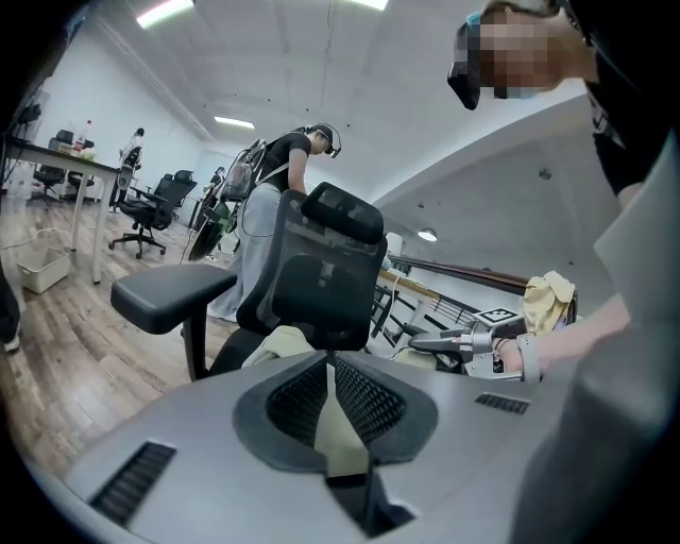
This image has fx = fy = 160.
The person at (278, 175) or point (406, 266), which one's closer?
The person at (278, 175)
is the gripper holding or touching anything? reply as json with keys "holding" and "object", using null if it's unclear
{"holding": null, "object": null}
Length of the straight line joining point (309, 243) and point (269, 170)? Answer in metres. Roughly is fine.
0.6 m
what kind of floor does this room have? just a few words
light wood-look planks
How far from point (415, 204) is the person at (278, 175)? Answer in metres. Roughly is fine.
4.5 m
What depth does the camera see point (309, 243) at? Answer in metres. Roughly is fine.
0.6 m
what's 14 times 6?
14 times 6 is 84.
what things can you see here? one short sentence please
there are people wearing headgear, black office chairs, a table, a bin on the floor, some pale cloth and ceiling lights.
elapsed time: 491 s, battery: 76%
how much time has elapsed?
the elapsed time is 491 s.
